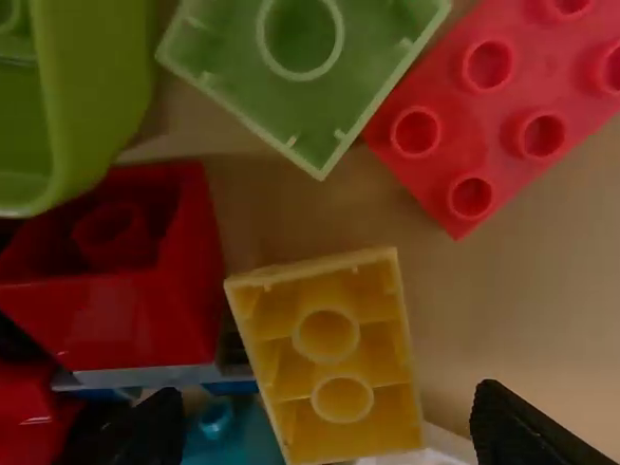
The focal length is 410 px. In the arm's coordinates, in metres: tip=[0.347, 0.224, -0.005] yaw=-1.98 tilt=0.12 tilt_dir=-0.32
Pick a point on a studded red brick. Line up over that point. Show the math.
Studded red brick: at (519, 95)
Going straight down, the gripper lands at: (329, 407)
Offset right in the picture: about 0.035 m
Offset up in the picture: about 0.068 m
Picture right, in the arm's axes = (cos(yaw), sin(yaw)) = (cos(-1.98), sin(-1.98)) = (-0.398, -0.917)
Picture up, in the arm's axes = (-sin(yaw), cos(yaw)) = (0.917, -0.398)
Move = offset right * picture right + offset up * picture up = 0.035 * (-0.398, -0.917) + 0.068 * (0.917, -0.398) = (0.048, -0.059) m
Target = tip + move = (0.347, 0.224) + (0.048, -0.059) = (0.395, 0.165) m
Length of the move = sqrt(0.048^2 + (-0.059)^2) = 0.076 m
Lined up already (within 0.02 m)? 0.076 >= 0.02, so no
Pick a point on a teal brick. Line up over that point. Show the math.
Teal brick: at (235, 456)
Going straight down, the gripper lands at: (329, 407)
Offset right in the picture: about -0.023 m
Offset up in the picture: about -0.017 m
Picture right, in the arm's axes = (cos(yaw), sin(yaw)) = (cos(-1.98), sin(-1.98)) = (-0.398, -0.917)
Picture up, in the arm's axes = (-sin(yaw), cos(yaw)) = (0.917, -0.398)
Move = offset right * picture right + offset up * picture up = -0.023 * (-0.398, -0.917) + (-0.017) * (0.917, -0.398) = (-0.006, 0.028) m
Target = tip + move = (0.347, 0.224) + (-0.006, 0.028) = (0.341, 0.252) m
Length of the move = sqrt((-0.006)^2 + 0.028^2) = 0.029 m
Lined up already (within 0.02 m)? 0.029 >= 0.02, so no
